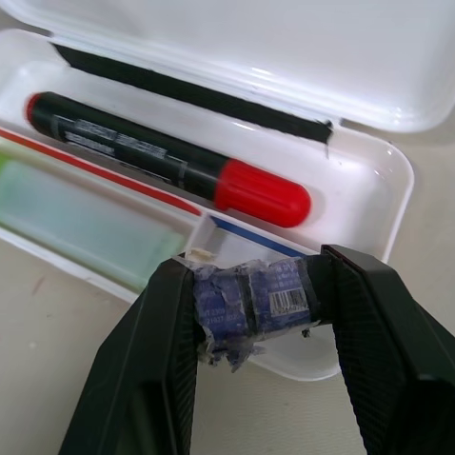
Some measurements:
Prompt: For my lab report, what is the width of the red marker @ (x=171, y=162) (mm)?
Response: ~17 mm

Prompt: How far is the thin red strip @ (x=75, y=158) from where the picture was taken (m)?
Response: ~0.15 m

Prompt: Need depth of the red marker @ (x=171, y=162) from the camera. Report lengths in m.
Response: ~0.15 m

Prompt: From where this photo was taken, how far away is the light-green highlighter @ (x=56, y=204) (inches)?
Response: ~6 in

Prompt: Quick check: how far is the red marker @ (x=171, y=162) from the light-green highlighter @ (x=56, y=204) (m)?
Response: ~0.05 m

